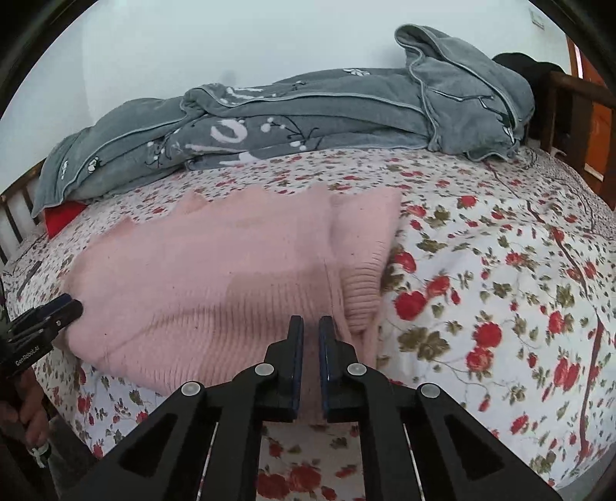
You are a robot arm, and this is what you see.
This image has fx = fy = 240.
Q: Need the farther of the spot at (414, 262) and the spot at (277, 433) from the camera. Tell me briefly.
A: The spot at (414, 262).
Q: Assess if the spot at (163, 121) is at a larger distance from the camera than the spot at (384, 111). (Y/N)
A: Y.
Q: How far would I have to move to get from the spot at (395, 192) to the spot at (384, 111) in a straight line? Tell me briefly.
A: ~35.1 cm
Q: Find out if the spot at (243, 313) is farther than 16 cm from the camera
(Y/N)
A: N.
Q: Find the distance between the spot at (395, 192) and the camera. Tell me briefly.
A: 19.2 cm from the camera.
Q: how far is it the spot at (358, 148) to the spot at (243, 313)
Tell me briefly.
A: Approximately 45.8 cm.
Q: Distance of the spot at (358, 148) from camera < 64 cm? (Y/N)
A: Y.
Q: What's the straight distance from the spot at (163, 121) over to the spot at (277, 433)? Answer in a sentence.
A: I'd say 75.8 cm.
